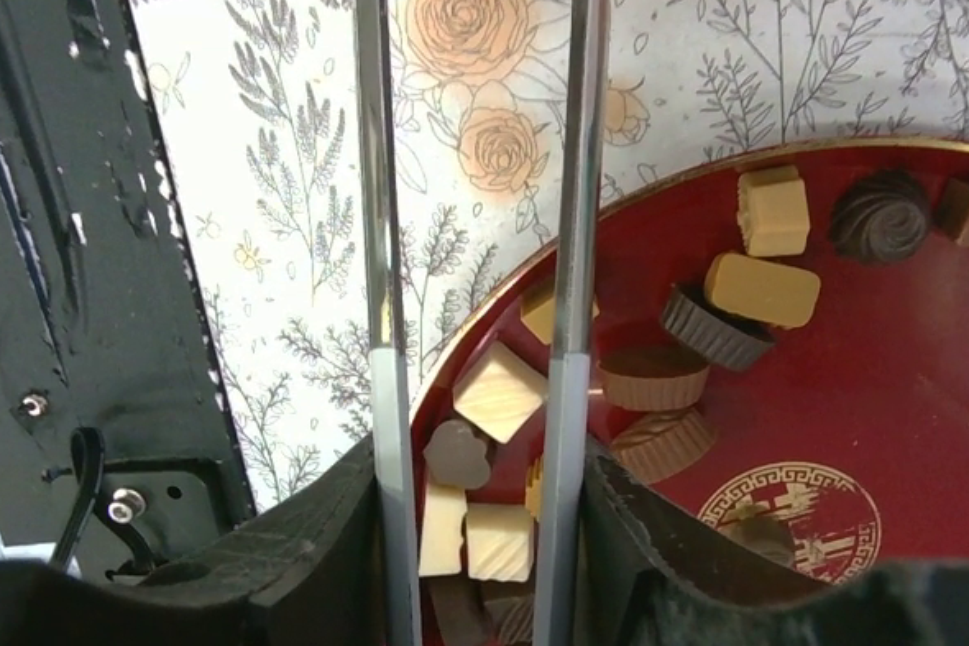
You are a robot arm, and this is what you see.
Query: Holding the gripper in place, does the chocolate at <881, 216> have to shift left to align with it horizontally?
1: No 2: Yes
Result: 2
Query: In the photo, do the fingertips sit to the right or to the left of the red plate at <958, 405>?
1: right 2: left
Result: 2
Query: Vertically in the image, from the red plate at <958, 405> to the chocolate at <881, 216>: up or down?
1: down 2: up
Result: 2
